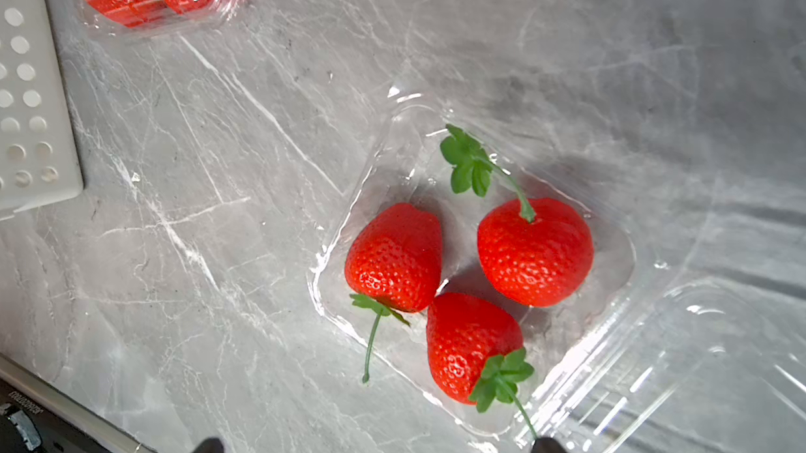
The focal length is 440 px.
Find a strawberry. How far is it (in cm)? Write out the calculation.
Position in the image: (393, 268)
Opposite edges: (347, 256), (415, 312)
Apparent span = √((415 − 347)² + (312 − 256)²) = 88 px
Actual span ≈ 3.5 cm
Depth = focal length × actual span / apparent span = 440 × 3.5 / 88 = 17.5 cm
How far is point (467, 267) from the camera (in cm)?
19.6
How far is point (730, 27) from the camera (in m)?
0.140
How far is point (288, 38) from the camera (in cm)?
21.0
